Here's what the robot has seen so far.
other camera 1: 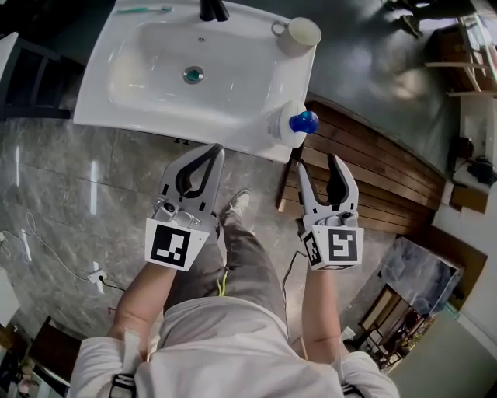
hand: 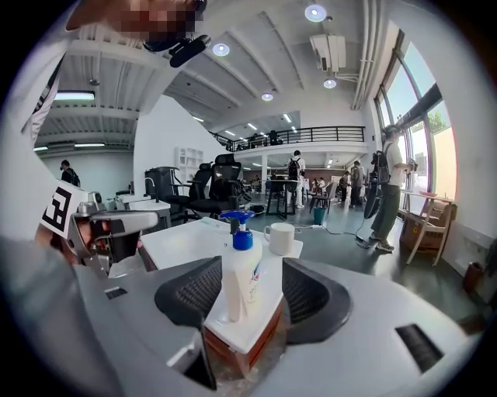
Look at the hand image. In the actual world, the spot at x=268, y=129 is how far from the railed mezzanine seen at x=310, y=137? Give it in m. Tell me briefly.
Roughly 4.01 m in a straight line.
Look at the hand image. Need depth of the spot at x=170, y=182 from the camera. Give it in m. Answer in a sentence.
The depth is 2.29 m.
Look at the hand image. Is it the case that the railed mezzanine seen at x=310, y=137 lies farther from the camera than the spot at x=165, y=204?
yes
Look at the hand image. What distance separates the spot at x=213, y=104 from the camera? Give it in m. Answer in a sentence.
The camera is 6.15 m from the spot at x=213, y=104.
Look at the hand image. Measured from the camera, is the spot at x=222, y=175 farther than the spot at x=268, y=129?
no
